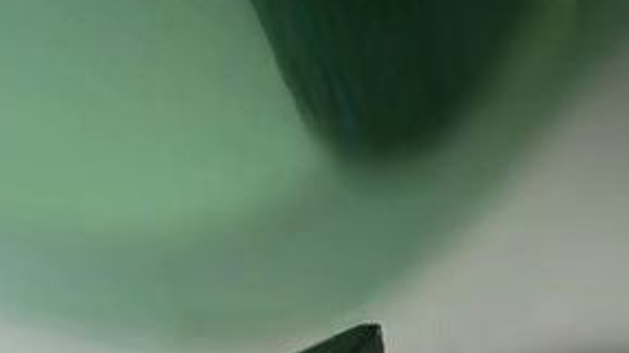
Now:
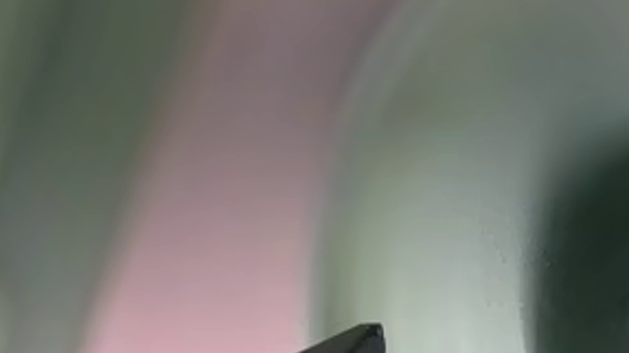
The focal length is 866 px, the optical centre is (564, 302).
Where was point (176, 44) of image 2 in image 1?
out of view
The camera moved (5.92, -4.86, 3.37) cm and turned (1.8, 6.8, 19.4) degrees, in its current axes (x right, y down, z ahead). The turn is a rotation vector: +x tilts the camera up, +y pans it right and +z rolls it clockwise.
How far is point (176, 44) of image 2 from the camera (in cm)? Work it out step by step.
In image 1: out of view, so can't triangulate
Depth ≈ 14.4 cm
